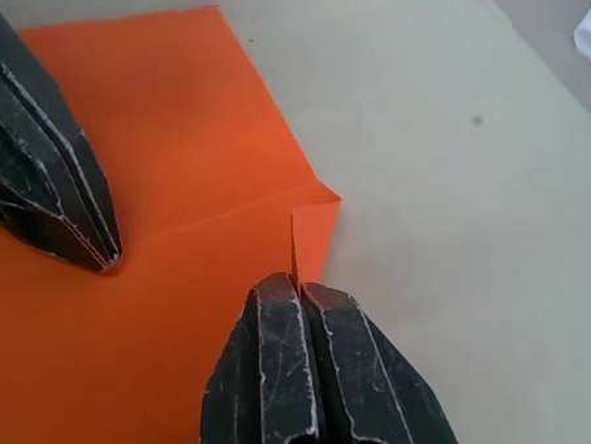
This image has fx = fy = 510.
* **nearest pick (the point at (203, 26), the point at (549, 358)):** The point at (549, 358).
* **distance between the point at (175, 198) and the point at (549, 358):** 10.2 centimetres.
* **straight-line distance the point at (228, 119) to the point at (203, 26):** 3.7 centimetres.
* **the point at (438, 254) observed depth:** 13.1 centimetres.
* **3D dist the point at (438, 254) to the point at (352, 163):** 3.3 centimetres.
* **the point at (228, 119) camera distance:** 13.8 centimetres.
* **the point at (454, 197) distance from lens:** 14.6 centimetres.
